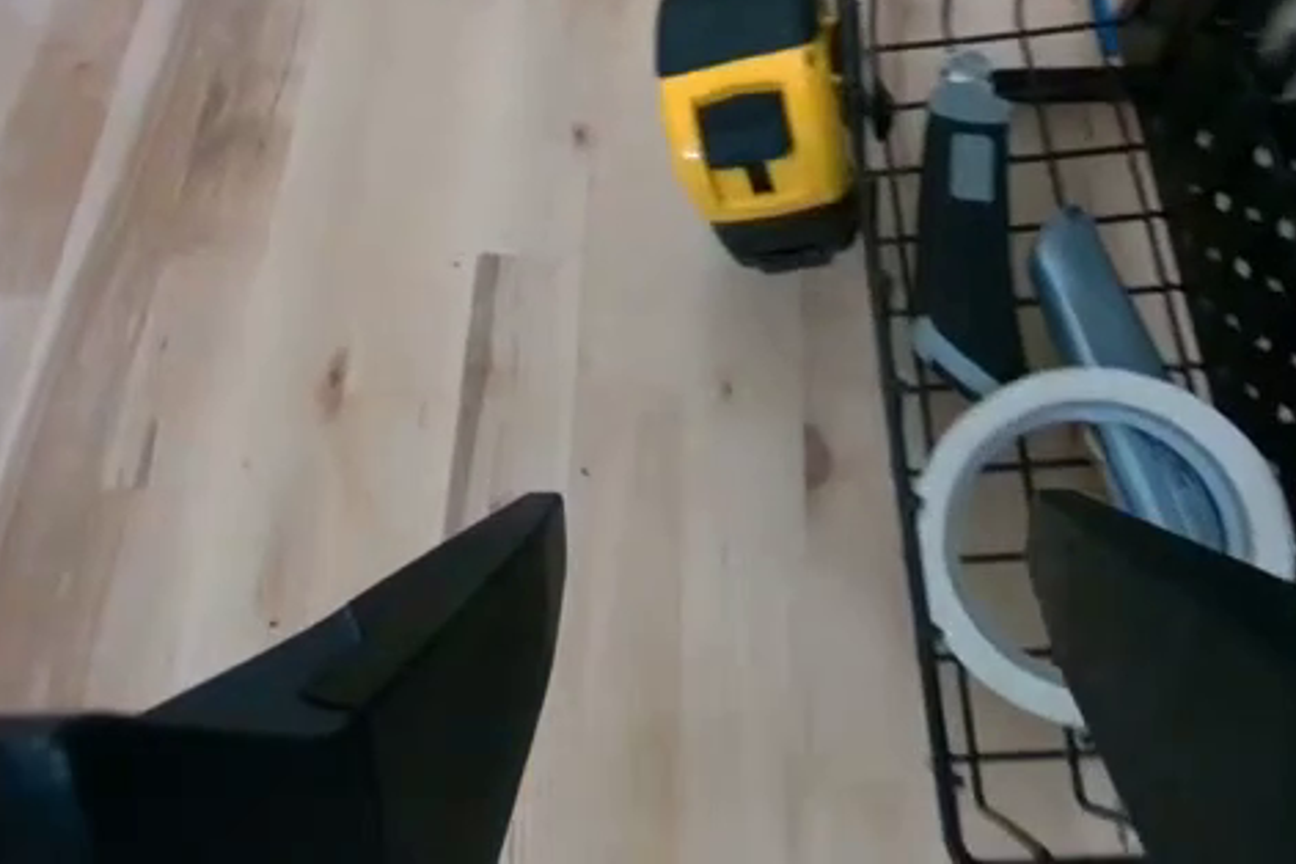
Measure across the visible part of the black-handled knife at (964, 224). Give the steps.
Physical span ≈ 2.9 cm
Endpoints: (920, 228), (1008, 222)
Apparent span = sqrt((1008 - 920)^2 + (228 - 222)^2) = 88 px
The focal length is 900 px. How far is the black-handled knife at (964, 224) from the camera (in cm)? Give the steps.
Distance = focal length * physical span / apparent span = 900 * 2.9 / 88 = 29.7 cm
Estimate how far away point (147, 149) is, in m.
0.392
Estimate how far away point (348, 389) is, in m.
0.347
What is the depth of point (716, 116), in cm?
24.6
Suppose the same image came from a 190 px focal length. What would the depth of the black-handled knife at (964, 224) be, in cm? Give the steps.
Distance = focal length * physical span / apparent span = 190 * 2.9 / 88 = 6.3 cm
